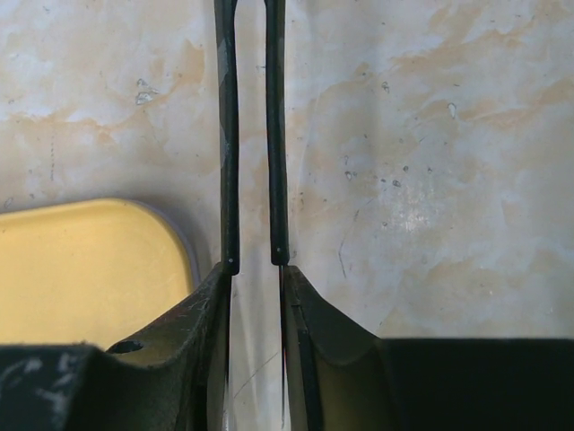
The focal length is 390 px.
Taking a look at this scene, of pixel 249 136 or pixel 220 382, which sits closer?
pixel 220 382

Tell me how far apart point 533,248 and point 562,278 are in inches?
0.71

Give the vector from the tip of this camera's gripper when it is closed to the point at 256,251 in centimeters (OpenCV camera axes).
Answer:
(-0.3, -0.5, 2.8)

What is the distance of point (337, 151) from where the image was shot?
0.174 m

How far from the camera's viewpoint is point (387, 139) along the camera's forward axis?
17.2 cm

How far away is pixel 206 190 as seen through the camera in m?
0.178

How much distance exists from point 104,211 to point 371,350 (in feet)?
0.511

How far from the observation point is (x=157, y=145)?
0.587 ft

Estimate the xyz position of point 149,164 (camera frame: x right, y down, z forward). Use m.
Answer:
(-0.065, -0.024, 0.179)

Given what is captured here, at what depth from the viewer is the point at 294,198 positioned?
0.576ft

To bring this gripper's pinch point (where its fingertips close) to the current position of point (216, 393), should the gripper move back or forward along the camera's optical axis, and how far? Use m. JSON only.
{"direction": "back", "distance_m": 0.052}

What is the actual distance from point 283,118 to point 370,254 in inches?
2.84

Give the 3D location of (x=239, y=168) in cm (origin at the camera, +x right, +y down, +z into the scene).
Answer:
(-2.2, -2.1, 17.6)

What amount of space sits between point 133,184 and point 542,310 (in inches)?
7.53

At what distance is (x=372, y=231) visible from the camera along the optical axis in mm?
174

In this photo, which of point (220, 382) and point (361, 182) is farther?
point (361, 182)

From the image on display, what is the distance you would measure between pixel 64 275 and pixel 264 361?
10.1 centimetres

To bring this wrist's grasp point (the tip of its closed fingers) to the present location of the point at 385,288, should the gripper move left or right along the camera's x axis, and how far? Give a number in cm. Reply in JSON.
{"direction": "right", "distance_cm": 5.4}

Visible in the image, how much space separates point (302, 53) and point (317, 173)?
0.054 meters

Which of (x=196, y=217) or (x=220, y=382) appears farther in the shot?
(x=196, y=217)

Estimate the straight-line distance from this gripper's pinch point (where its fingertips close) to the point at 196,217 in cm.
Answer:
4.8

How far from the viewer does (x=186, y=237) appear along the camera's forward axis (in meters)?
0.177

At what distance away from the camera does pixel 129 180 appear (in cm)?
18.0

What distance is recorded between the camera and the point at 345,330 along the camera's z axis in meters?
0.084

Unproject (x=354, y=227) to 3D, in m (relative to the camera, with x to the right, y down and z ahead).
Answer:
(0.030, 0.005, 0.174)
